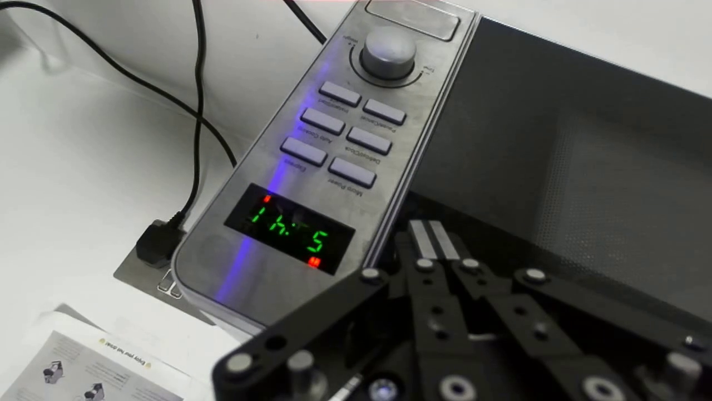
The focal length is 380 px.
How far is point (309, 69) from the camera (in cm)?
22.1
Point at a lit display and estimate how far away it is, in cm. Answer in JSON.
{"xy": [290, 228], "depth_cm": 17.6}
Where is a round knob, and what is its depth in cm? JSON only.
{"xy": [389, 52], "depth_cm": 21.7}
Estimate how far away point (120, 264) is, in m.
0.471
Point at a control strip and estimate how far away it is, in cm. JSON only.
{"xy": [319, 186], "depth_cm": 18.6}
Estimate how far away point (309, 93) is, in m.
0.213
